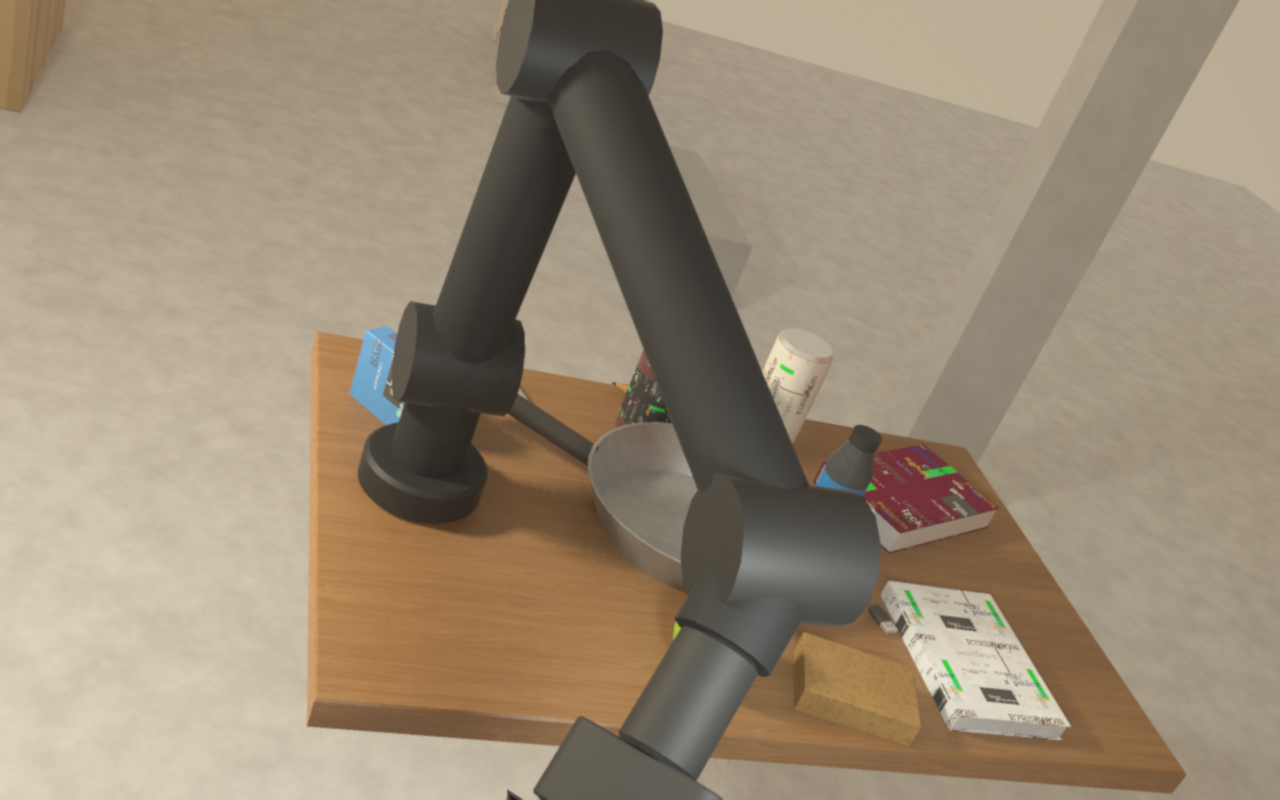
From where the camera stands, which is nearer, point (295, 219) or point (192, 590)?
point (192, 590)

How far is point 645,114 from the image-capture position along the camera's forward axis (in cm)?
88.2

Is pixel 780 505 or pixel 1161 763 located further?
pixel 1161 763

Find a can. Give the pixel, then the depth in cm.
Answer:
(796, 374), 141.6 cm

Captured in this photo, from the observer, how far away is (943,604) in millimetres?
1280

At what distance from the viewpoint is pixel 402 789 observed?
174.2 centimetres

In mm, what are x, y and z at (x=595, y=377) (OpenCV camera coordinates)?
(-97, -49, 2841)

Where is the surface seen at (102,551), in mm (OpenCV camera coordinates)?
(-793, 224, 1924)

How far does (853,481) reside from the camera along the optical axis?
1.282 metres

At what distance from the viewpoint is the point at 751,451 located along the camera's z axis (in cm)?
79.8

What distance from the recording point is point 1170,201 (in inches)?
233.75

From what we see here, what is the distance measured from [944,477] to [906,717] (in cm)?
43.5

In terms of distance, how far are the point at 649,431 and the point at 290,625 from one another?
0.848 m

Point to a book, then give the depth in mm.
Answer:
[922, 499], 1421 mm

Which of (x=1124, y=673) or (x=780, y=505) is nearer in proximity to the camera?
(x=780, y=505)

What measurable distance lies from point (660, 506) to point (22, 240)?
1808 mm

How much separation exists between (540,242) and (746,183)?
3.295 meters

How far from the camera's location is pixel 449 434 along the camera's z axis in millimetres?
1125

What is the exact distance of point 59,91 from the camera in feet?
10.311
